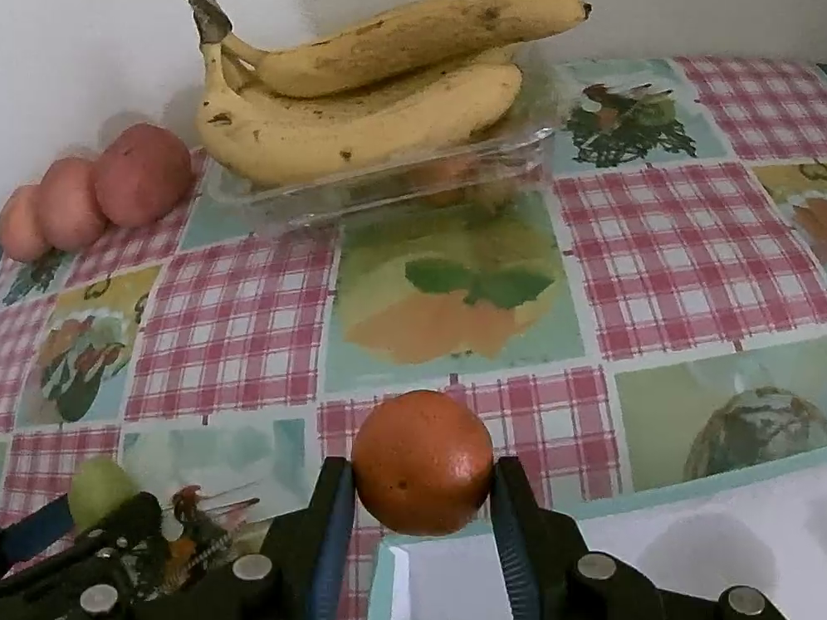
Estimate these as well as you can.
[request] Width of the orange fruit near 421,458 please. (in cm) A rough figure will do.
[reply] About 3 centimetres across.
